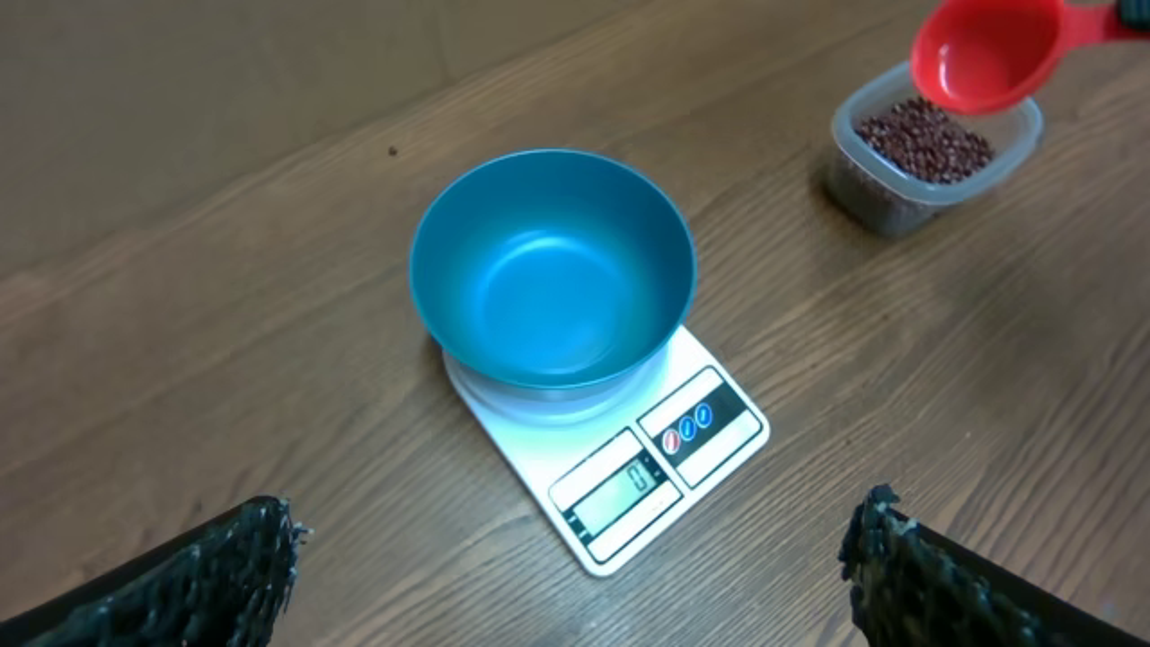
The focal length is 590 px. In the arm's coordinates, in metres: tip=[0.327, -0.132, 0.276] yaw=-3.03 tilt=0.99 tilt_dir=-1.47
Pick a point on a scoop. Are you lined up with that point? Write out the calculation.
Scoop: at (992, 44)
Where the gripper would land if it went straight down: (566, 628)
Gap right in the image ≈ 0.212 m
Gap up in the image ≈ 0.255 m
Image right, in the arm's axes = (cos(yaw), sin(yaw)) = (cos(-3.03), sin(-3.03)) = (-0.994, -0.111)
Image up, in the arm's axes = (-sin(yaw), cos(yaw)) = (0.111, -0.994)
Move = gap right * image right + gap up * image up = 0.212 * (-0.994, -0.111) + 0.255 * (0.111, -0.994) = (-0.182, -0.277) m
Target = tip + move = (0.327, -0.132) + (-0.182, -0.277) = (0.145, -0.409) m
Length of the move = sqrt((-0.182)^2 + (-0.277)^2) = 0.331 m
Lined up (within 0.02 m)? 0.331 >= 0.02, so no
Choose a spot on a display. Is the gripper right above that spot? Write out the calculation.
Display: at (624, 487)
Where the gripper would land if it went straight down: (566, 628)
Gap right in the image ≈ 0.035 m
Gap up in the image ≈ 0.077 m
Image right, in the arm's axes = (cos(yaw), sin(yaw)) = (cos(-3.03), sin(-3.03)) = (-0.994, -0.111)
Image up, in the arm's axes = (-sin(yaw), cos(yaw)) = (0.111, -0.994)
Move = gap right * image right + gap up * image up = 0.035 * (-0.994, -0.111) + 0.077 * (0.111, -0.994) = (-0.026, -0.080) m
Target = tip + move = (0.327, -0.132) + (-0.026, -0.080) = (0.301, -0.212) m
Length of the move = sqrt((-0.026)^2 + (-0.080)^2) = 0.084 m
Lined up (within 0.02 m)? 0.084 >= 0.02, so no
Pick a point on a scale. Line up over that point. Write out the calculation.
Scale: at (620, 448)
Where the gripper would land if it went straight down: (566, 628)
Gap right in the image ≈ 0.032 m
Gap up in the image ≈ 0.101 m
Image right, in the arm's axes = (cos(yaw), sin(yaw)) = (cos(-3.03), sin(-3.03)) = (-0.994, -0.111)
Image up, in the arm's axes = (-sin(yaw), cos(yaw)) = (0.111, -0.994)
Move = gap right * image right + gap up * image up = 0.032 * (-0.994, -0.111) + 0.101 * (0.111, -0.994) = (-0.021, -0.104) m
Target = tip + move = (0.327, -0.132) + (-0.021, -0.104) = (0.306, -0.236) m
Length of the move = sqrt((-0.021)^2 + (-0.104)^2) = 0.106 m
Lined up before the move (within 0.02 m)? 0.106 >= 0.02, so no
